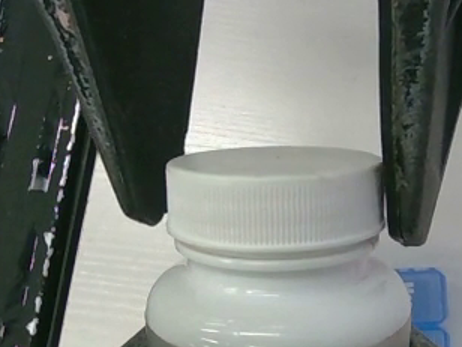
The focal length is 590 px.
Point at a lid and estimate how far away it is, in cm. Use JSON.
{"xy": [276, 199], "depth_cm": 8.8}
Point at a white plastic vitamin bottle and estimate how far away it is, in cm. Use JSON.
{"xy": [279, 326], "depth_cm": 9.1}
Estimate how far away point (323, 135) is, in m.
0.32
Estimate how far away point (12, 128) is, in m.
0.33
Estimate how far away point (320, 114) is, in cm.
32.5
